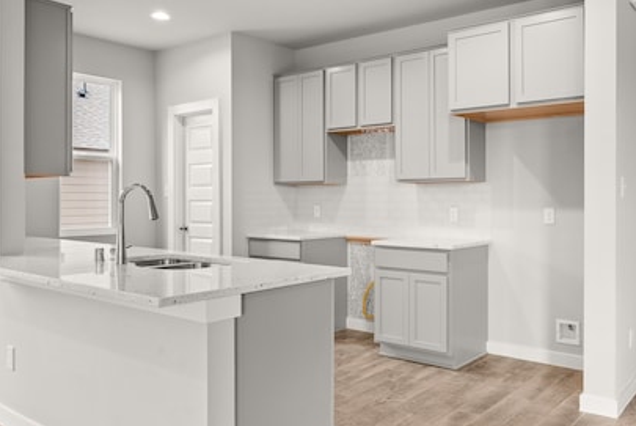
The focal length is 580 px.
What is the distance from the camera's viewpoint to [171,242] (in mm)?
5978

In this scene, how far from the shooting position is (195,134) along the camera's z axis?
587cm

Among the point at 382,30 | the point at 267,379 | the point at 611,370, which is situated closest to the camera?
the point at 267,379

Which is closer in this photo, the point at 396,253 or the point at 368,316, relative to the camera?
the point at 396,253

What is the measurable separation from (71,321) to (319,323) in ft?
3.80

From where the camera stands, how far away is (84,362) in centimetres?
277

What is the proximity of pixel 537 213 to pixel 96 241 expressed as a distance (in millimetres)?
3957

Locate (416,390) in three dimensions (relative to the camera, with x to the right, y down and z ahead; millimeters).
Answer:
(635, 1130, 3677)

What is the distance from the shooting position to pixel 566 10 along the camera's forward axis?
11.5 feet

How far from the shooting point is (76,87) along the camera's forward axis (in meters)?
5.59

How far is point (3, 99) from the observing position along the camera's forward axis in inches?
133

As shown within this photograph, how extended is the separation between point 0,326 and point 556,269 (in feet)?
11.7

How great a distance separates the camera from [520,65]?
147 inches

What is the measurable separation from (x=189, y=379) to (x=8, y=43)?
2.30m

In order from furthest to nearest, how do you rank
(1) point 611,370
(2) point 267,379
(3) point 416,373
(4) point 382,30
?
(4) point 382,30 → (3) point 416,373 → (1) point 611,370 → (2) point 267,379

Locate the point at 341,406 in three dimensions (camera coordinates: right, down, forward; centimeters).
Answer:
(15, 113, 343)

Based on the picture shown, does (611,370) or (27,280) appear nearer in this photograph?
(27,280)

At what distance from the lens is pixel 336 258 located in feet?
17.6

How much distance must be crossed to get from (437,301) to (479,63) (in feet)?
5.60

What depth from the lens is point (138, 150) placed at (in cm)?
600

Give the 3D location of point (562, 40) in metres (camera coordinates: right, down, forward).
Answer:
(1.56, -1.11, 3.53)

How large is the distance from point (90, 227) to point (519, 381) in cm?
402

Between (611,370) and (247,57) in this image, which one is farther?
(247,57)
